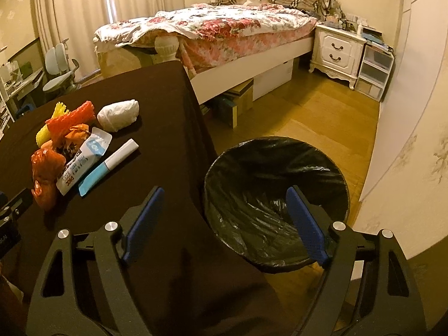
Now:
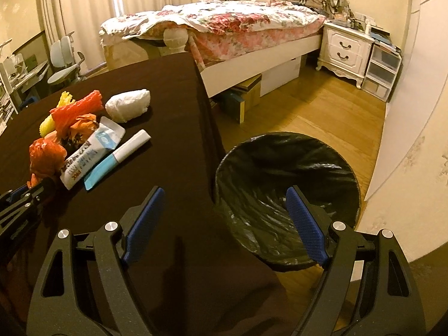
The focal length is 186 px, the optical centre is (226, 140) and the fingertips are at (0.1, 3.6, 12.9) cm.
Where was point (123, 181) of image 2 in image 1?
[113, 186]
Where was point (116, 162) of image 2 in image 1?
[107, 169]
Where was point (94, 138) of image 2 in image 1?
[85, 146]
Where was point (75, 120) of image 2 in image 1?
[69, 131]
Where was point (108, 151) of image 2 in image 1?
[98, 158]
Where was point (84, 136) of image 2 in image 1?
[77, 145]
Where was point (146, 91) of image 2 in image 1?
[135, 102]
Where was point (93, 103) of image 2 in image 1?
[86, 114]
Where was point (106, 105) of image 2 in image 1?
[98, 115]
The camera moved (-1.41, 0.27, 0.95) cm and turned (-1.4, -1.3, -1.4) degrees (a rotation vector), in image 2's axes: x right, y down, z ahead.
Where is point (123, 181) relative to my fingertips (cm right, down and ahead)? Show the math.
Same point in image 1: (113, 186)
Lens distortion: too large to triangulate
Estimated depth ≈ 15.9 cm
Right of the camera ≈ -10.1 cm
Down from the camera ≈ 4.0 cm
From the fingertips = (right, down, depth) − fingertips = (-10.1, 4.0, 15.9) − (0.1, 3.6, 12.9) = (-10.2, 0.4, 3.0) cm
Between the fingers? no
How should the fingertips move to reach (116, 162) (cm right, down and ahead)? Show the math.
Same point in image 1: (107, 169)
Lens distortion: too large to triangulate
Estimated depth ≈ 16.6 cm
Right of the camera ≈ -11.4 cm
Down from the camera ≈ 2.3 cm
From the fingertips = (right, down, depth) − fingertips = (-11.4, 2.3, 16.6) − (0.1, 3.6, 12.9) = (-11.5, -1.3, 3.7) cm
Between the fingers? no
